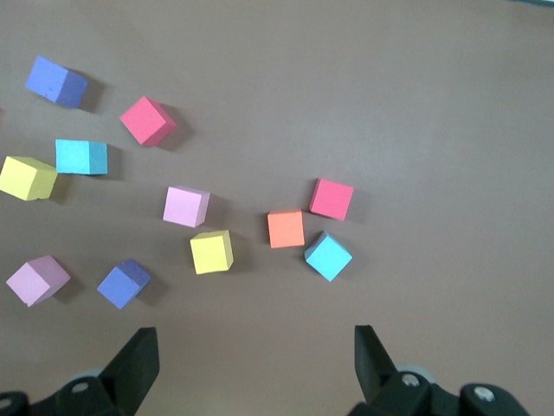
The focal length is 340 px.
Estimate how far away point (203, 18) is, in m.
0.61
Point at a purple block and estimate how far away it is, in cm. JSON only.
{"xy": [185, 203], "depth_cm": 58.8}
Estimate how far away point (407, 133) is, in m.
0.62
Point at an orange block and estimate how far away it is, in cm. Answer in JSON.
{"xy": [286, 224], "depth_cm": 57.4}
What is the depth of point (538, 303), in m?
0.64
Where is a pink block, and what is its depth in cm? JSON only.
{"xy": [147, 120], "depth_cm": 57.9}
